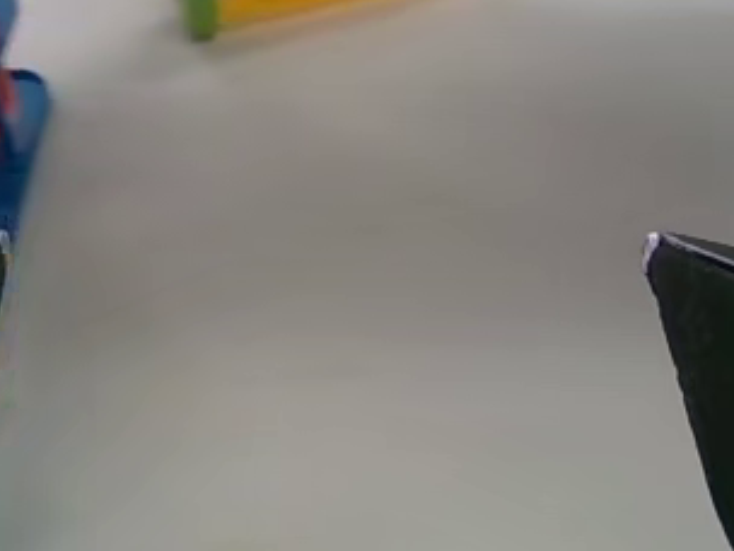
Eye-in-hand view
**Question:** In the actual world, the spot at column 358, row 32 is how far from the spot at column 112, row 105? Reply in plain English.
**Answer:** Just about 9.9 centimeters.

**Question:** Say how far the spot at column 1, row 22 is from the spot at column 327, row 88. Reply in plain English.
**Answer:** Somewhere around 11.8 centimeters.

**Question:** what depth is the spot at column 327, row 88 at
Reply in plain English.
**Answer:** I'd estimate 34.8 centimeters.

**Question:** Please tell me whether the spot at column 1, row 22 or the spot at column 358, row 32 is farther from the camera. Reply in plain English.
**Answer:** I'd go with the spot at column 358, row 32.

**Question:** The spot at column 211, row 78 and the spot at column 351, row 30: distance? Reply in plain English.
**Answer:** Just about 5.9 centimeters.

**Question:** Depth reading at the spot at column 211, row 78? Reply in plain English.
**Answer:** Roughly 35.4 centimeters from the viewpoint.

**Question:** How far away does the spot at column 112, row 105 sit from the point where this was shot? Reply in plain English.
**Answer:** 34.8 centimeters.

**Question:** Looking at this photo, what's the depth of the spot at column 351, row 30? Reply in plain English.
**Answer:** The spot at column 351, row 30 sits about 37.0 centimeters away.

